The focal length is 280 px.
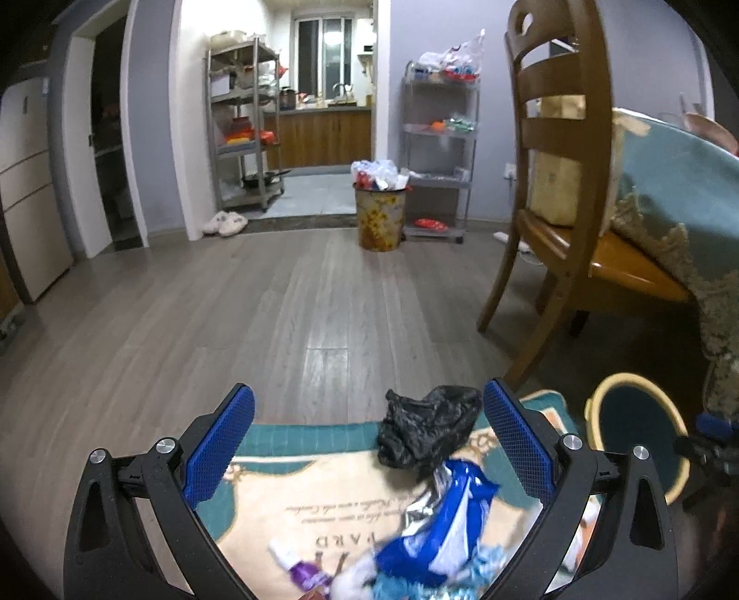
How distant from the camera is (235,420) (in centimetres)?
8.9

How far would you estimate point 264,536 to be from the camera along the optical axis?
0.212 m

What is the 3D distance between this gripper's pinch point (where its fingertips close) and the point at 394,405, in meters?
0.197

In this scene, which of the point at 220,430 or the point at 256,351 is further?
the point at 256,351

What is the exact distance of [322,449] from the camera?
1.008ft

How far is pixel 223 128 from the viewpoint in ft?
5.192

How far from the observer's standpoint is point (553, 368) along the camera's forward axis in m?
0.703

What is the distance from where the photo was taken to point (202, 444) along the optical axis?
0.068 metres

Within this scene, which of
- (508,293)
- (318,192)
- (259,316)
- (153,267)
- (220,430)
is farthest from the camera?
(318,192)

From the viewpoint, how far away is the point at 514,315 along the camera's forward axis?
35.86 inches

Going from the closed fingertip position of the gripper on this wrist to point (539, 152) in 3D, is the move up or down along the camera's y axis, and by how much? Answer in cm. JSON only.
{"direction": "up", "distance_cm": 34.8}

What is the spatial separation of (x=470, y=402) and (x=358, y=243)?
1141 mm

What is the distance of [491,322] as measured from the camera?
0.879 meters

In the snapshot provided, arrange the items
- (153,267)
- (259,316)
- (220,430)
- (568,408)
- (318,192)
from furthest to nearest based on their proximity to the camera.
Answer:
(318,192) → (153,267) → (259,316) → (568,408) → (220,430)

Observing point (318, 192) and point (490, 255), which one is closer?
point (490, 255)

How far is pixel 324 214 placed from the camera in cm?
172.8

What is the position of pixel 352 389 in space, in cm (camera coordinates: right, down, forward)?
(-4.5, 20.4, 66.6)

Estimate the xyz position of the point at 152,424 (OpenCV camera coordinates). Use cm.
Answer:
(-55.2, 30.4, 51.4)

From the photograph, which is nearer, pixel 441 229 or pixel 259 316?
pixel 259 316

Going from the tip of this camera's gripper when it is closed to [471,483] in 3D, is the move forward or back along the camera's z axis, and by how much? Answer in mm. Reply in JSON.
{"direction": "forward", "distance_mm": 112}

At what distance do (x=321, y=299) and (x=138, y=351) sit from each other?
27.03 inches

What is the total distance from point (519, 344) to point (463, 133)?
0.932m

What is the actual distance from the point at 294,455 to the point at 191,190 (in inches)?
65.31

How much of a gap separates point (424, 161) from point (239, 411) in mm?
1428

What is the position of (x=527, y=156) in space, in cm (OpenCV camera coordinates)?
(37.1, -35.0, 53.1)

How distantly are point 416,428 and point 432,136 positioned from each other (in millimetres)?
1367

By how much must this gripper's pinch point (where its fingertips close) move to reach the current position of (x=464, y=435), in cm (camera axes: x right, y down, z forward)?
(10.7, 11.3, 15.4)
